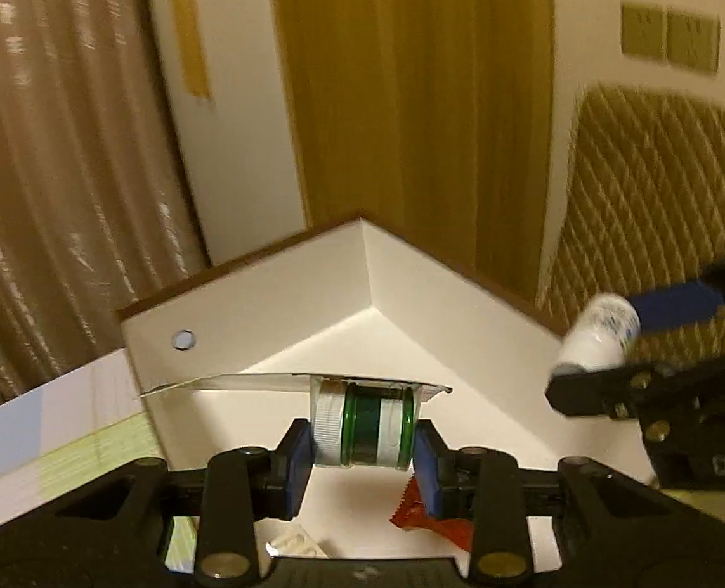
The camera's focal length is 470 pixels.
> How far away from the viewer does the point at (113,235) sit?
122.6cm
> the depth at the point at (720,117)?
47.1cm
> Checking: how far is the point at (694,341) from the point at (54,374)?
165.0cm
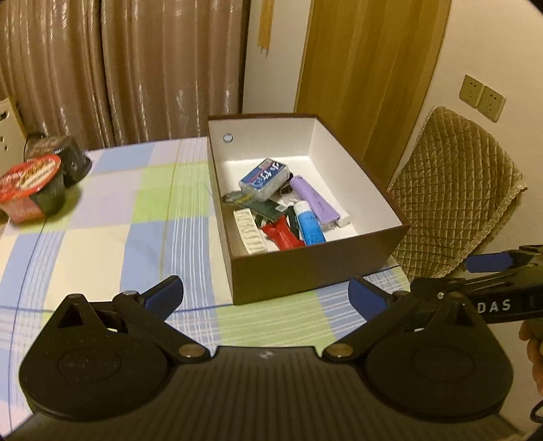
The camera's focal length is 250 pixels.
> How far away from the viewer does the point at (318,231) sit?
40.1cm
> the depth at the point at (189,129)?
147.3cm
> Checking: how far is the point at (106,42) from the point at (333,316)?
152.8cm
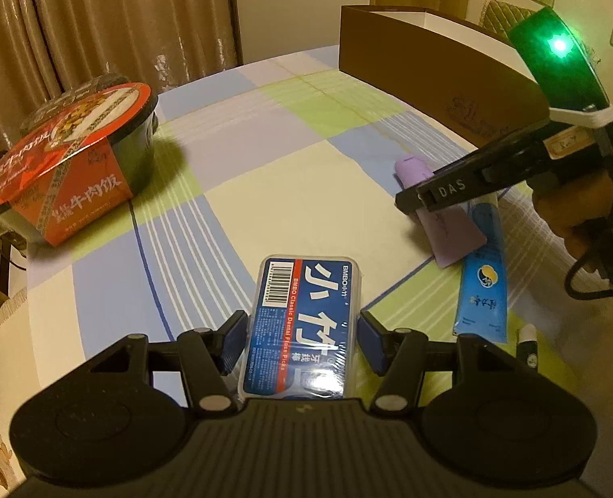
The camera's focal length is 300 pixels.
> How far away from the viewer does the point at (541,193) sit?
14.7cm
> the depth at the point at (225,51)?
113.1cm
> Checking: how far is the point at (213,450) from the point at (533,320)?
24.5cm
